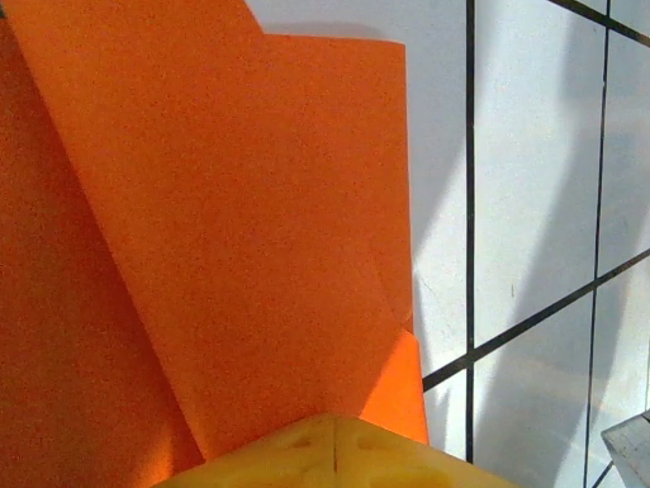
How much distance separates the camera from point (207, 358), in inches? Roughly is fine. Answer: About 3 inches
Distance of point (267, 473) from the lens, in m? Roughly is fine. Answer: About 0.07 meters
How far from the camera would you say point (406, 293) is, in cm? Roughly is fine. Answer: About 11 centimeters
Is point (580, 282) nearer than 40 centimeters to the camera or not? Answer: Yes
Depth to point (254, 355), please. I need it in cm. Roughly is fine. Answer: About 8 centimeters
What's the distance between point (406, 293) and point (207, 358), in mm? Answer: About 50 millimeters
